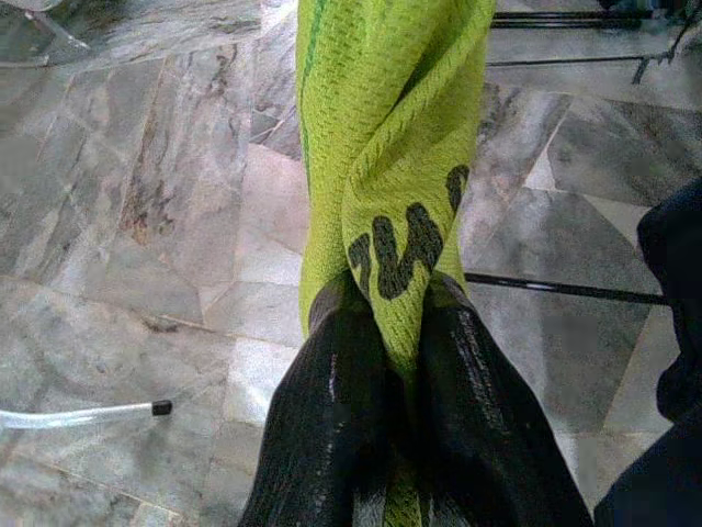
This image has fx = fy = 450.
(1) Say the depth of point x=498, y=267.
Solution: About 79.6 cm
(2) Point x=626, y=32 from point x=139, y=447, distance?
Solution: About 131.2 cm
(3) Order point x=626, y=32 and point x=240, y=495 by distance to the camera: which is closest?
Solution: Point x=240, y=495
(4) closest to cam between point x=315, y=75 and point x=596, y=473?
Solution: Point x=315, y=75
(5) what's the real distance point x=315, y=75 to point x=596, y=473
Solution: About 73.1 cm
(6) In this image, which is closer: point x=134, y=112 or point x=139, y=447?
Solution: Point x=139, y=447
